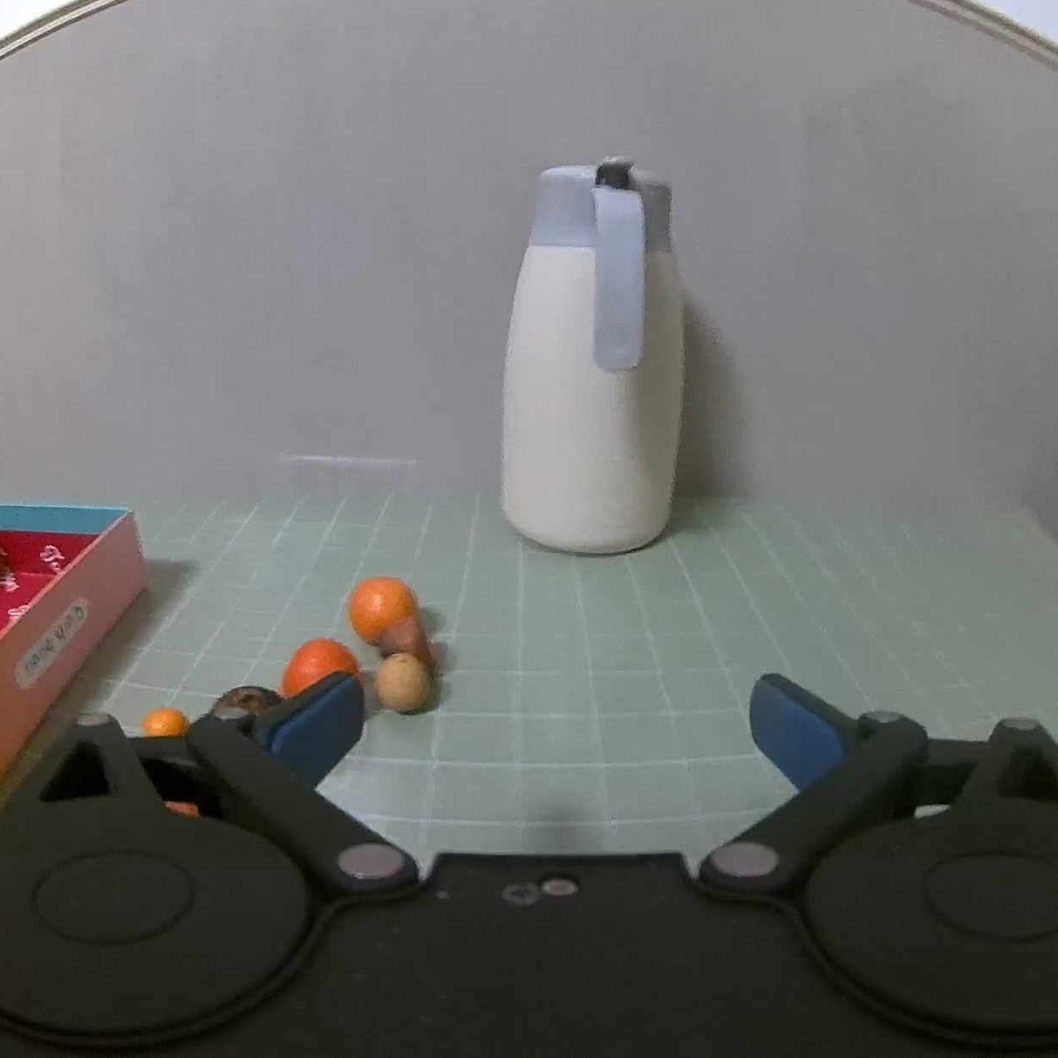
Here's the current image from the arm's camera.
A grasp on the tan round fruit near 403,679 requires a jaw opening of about 26 mm.
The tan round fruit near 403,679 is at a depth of 279 mm.
